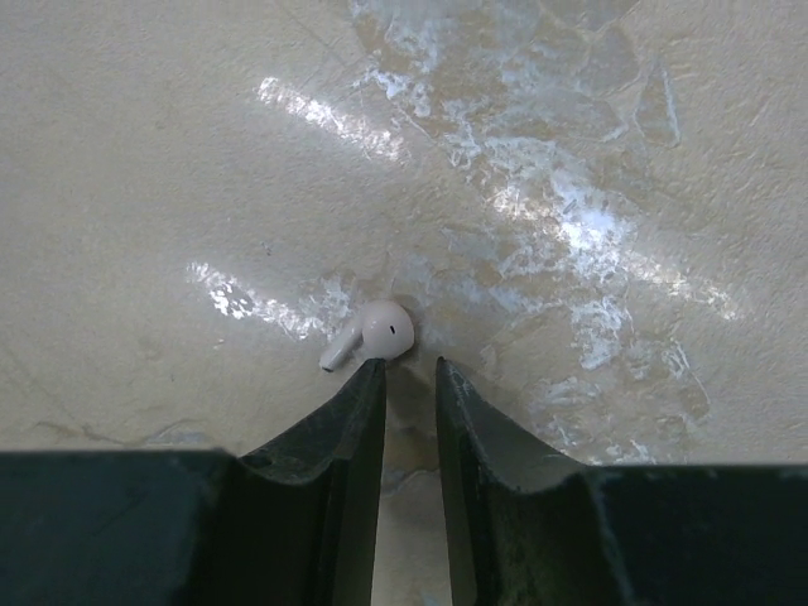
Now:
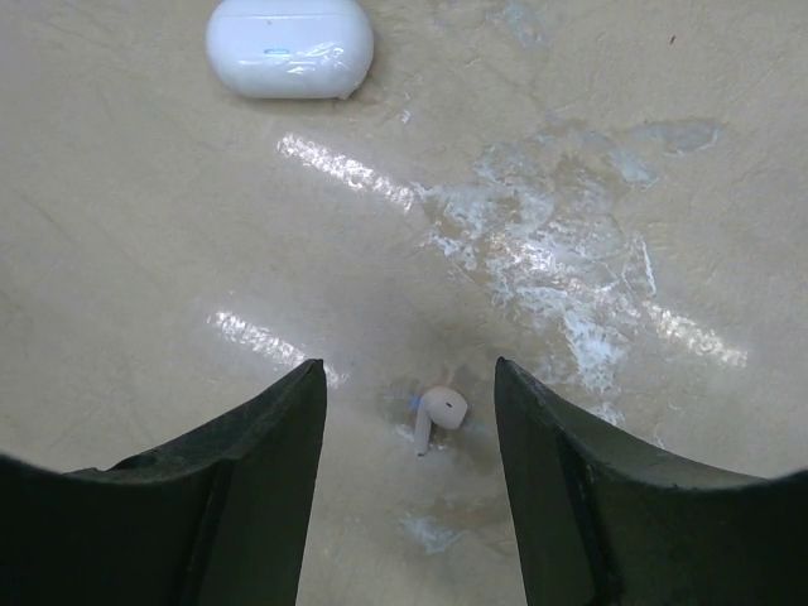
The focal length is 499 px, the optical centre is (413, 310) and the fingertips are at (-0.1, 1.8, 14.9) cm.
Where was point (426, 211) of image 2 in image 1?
[360, 36]
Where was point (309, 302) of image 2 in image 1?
[209, 170]
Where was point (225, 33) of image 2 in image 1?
out of view
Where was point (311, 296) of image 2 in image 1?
[210, 161]
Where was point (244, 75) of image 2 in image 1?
out of view
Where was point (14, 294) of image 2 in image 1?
out of view
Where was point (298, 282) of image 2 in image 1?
[193, 143]
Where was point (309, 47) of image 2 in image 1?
out of view
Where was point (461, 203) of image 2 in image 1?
[408, 23]
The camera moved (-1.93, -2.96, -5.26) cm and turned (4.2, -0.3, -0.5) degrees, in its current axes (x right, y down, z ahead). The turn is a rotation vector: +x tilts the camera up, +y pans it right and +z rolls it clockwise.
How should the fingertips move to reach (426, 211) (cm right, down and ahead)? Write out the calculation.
In image 1: (360, 36)
Lens distortion: small
Without the rotation = (360, 36) rotated by (-4.2, 0.3, 0.5) degrees = (367, 82)
Shift in y = 82 - 211 = -129 px
Pixels from centre = 82 - 310 = -228 px
Depth = (focal length * move down - pixels from centre * move ahead) / shift = (499 * (-2.96) - (-228) * (-5.26)) / (-129) = (-1477.04 - 1199.28) / (-129) = -2676.32 / (-129) = 20.7 cm
Right of the camera = (x - centre x) * depth / focal length = (426 - 413) * 20.7 / 499 = 0.5 cm
Down from the camera = (y - centre y) * depth / focal length = (211 - 310) * 20.7 / 499 = -4.1 cm
From the fingertips = (right, down, depth) - fingertips = (0.5, -4.1, 20.7) - (-0.1, 1.8, 14.9) = (0.6, -5.9, 5.8) cm
Between the fingers? no
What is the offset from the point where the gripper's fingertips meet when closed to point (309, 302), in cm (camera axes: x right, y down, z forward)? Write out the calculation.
In image 1: (209, 170)
Lens distortion: small
Without the rotation = (209, 170) rotated by (-4.2, 0.3, 0.5) degrees = (217, 207)
Shift in y = 207 - 302 = -95 px
Pixels from centre = 207 - 310 = -103 px
Depth = (focal length * move down - pixels from centre * move ahead) / shift = (499 * (-2.96) - (-103) * (-5.26)) / (-95) = (-1477.04 - 541.78) / (-95) = -2018.82 / (-95) = 21.3 cm
Right of the camera = (x - centre x) * depth / focal length = (309 - 413) * 21.3 / 499 = -4.4 cm
Down from the camera = (y - centre y) * depth / focal length = (302 - 310) * 21.3 / 499 = -0.3 cm
From the fingertips = (right, down, depth) - fingertips = (-4.4, -0.3, 21.3) - (-0.1, 1.8, 14.9) = (-4.3, -2.1, 6.4) cm
Between the fingers? no
